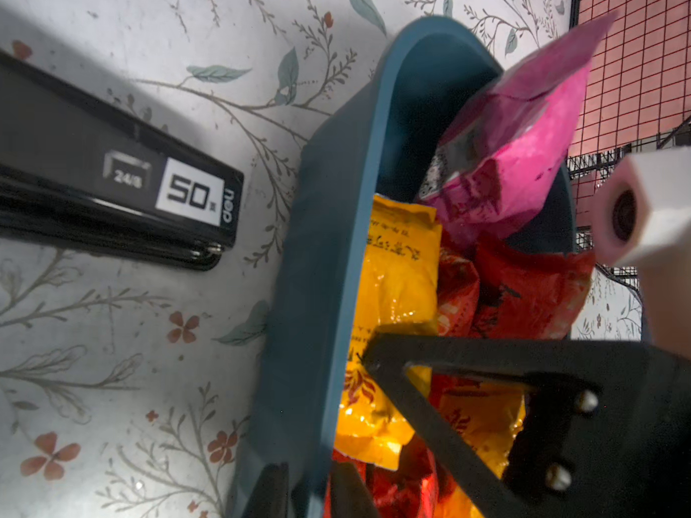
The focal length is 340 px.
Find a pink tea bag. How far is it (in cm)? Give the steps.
Position in the image: (506, 140)
Edges: (468, 100), (568, 145)
Size in pixels = √((568 − 468)² + (145 − 100)²) = 110 px
Actual size ≈ 4.0 cm
Distance = focal length × actual size / size in pixels = 340 × 4.0 / 110 = 12.4 cm
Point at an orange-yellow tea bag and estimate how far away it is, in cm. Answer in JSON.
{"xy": [396, 306], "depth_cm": 13.3}
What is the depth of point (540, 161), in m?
0.12
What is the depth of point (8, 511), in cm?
10.1
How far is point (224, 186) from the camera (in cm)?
10.3
